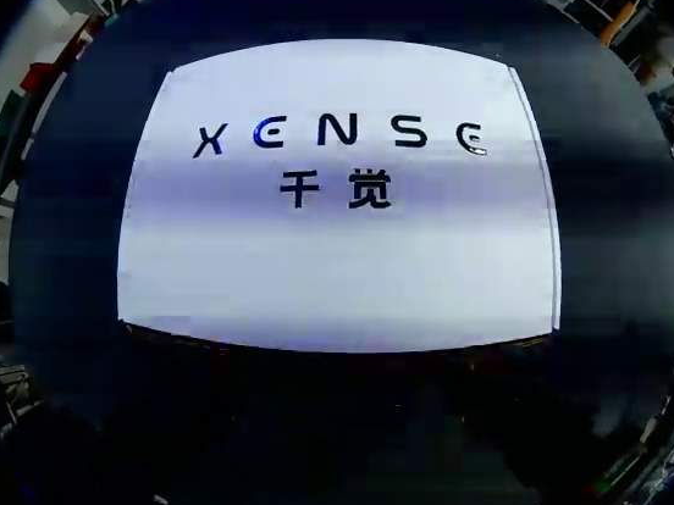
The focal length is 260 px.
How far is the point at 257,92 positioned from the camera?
0.296 feet

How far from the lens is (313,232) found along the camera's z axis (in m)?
0.081

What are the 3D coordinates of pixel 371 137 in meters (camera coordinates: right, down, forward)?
(0.012, -0.041, 0.085)

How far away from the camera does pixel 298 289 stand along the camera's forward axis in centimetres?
7.9

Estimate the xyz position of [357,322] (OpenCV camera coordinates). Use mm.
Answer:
(6, 22, 77)

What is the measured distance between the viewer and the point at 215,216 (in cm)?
8.3

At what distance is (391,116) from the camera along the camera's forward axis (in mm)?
86

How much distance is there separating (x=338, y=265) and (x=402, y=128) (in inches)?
2.16

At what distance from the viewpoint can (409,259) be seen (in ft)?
0.258

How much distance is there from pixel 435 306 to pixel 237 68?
13.2 centimetres

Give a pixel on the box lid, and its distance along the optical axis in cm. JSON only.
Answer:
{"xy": [341, 244], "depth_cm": 8.0}

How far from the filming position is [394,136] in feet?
0.277

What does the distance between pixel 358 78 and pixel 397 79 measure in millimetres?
16

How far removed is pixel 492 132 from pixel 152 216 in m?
0.144

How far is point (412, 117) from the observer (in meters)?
0.085
